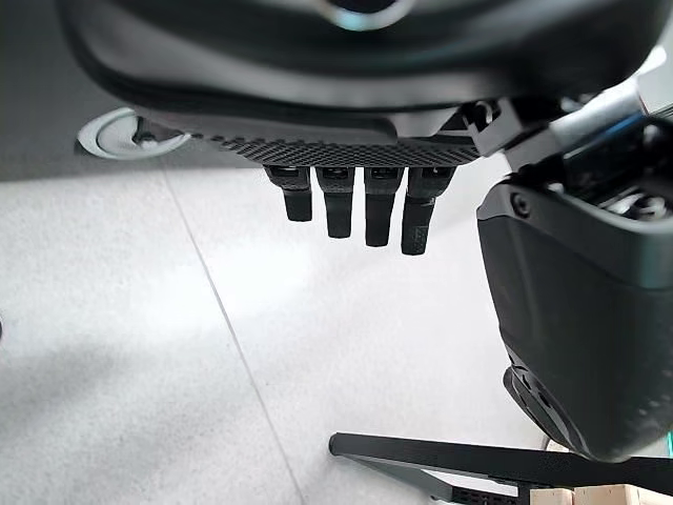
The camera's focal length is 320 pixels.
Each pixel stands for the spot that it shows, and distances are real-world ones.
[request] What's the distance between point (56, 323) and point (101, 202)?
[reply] 147 mm
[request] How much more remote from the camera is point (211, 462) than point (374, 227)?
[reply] 213 mm
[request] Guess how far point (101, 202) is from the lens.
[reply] 382 mm
